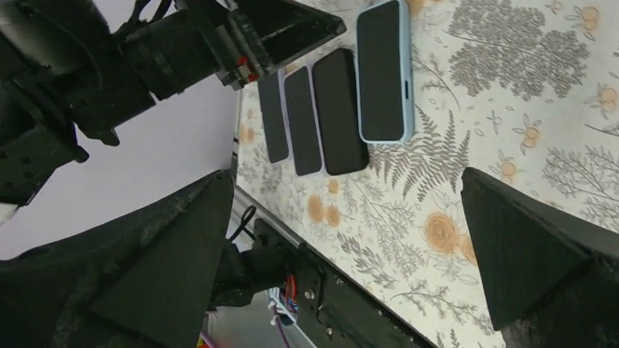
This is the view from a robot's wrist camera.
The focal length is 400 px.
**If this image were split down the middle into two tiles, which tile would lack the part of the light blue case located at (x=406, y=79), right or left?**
left

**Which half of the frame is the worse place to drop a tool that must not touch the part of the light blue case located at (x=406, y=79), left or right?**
right

